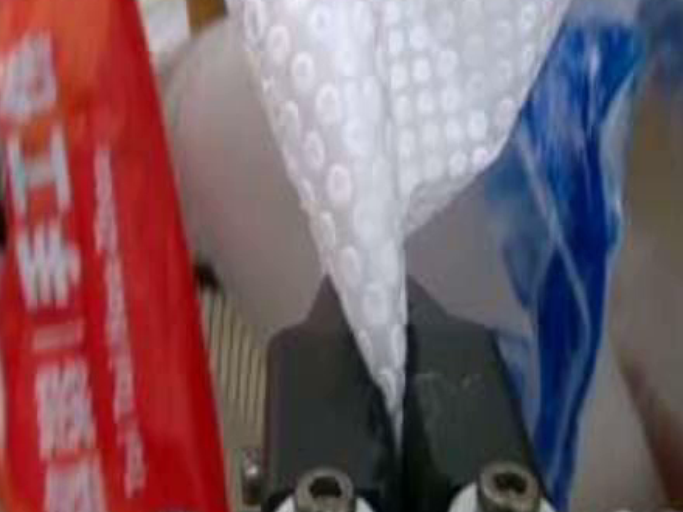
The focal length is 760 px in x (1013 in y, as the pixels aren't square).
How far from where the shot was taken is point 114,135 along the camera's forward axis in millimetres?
156

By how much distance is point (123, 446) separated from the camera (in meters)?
0.15

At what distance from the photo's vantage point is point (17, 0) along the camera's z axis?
0.538ft

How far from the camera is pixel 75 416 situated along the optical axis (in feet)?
0.49

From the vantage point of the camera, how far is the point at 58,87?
15.8cm

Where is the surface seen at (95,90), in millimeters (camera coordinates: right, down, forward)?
(-52, -26, 158)

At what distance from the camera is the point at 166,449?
148 millimetres

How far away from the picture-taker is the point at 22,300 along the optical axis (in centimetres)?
15.3

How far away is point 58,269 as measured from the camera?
15.3cm

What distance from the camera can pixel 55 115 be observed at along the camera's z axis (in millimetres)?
157

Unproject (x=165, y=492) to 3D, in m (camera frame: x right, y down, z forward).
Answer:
(-0.035, 0.035, 0.146)
